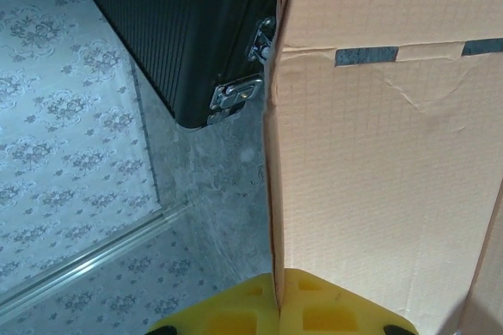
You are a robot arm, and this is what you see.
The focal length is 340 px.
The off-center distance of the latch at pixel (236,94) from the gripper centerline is 0.028 m to the left.
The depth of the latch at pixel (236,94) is 0.235 m.
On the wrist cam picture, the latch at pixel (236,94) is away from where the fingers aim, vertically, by 0.015 m up.
